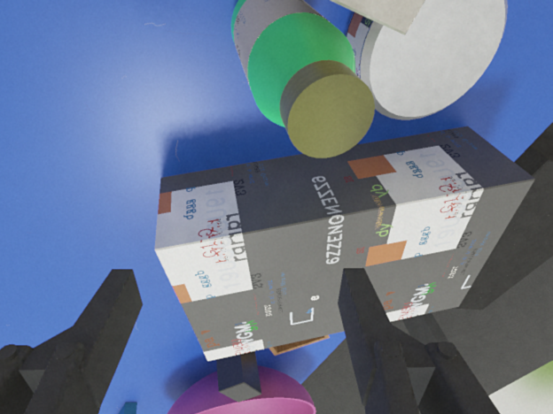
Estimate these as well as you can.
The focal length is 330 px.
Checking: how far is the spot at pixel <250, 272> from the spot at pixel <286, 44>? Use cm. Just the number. 15.0
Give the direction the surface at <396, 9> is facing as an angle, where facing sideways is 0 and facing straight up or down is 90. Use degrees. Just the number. 90
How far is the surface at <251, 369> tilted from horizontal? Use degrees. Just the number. 90
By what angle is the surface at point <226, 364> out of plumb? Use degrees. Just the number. 0
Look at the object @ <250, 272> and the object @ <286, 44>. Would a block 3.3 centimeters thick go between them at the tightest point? yes
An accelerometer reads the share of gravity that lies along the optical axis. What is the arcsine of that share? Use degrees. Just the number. 47
